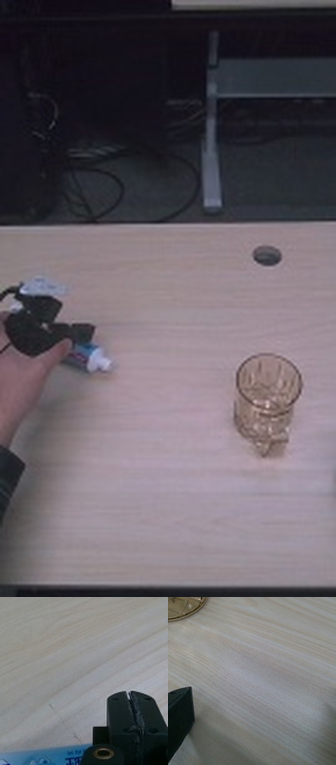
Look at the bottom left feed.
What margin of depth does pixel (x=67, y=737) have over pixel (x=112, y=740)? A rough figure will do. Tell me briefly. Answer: I'd say 8 centimeters.
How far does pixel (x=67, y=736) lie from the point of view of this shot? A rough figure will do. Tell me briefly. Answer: It's roughly 16 centimeters from the lens.
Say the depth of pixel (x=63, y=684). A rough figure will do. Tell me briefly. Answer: 18 centimeters, roughly.
